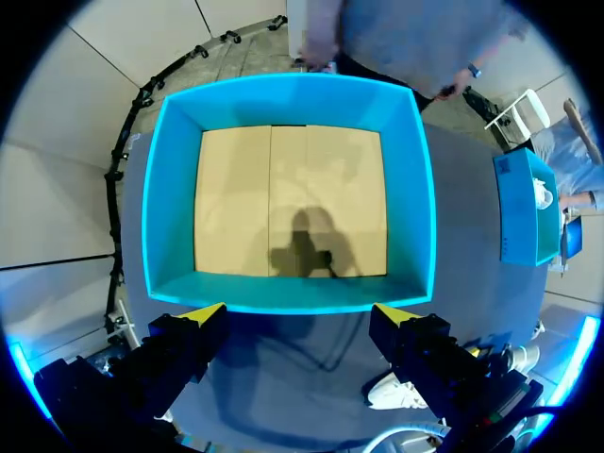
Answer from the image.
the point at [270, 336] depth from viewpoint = 34.3cm
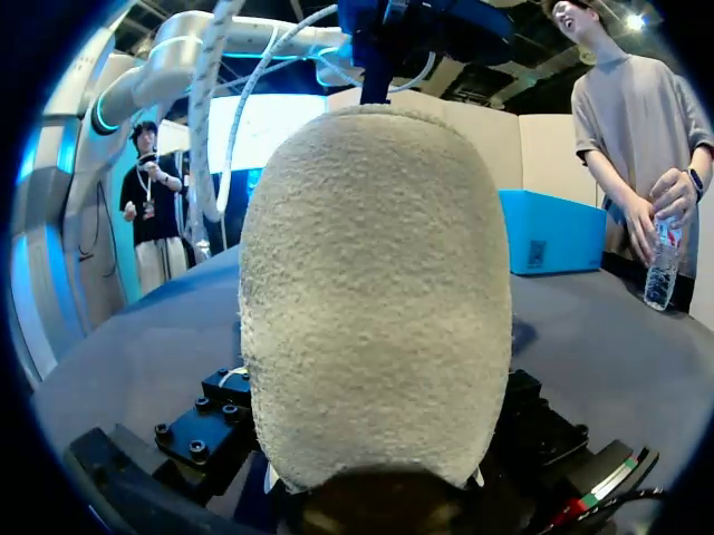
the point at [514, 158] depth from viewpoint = 180.0cm
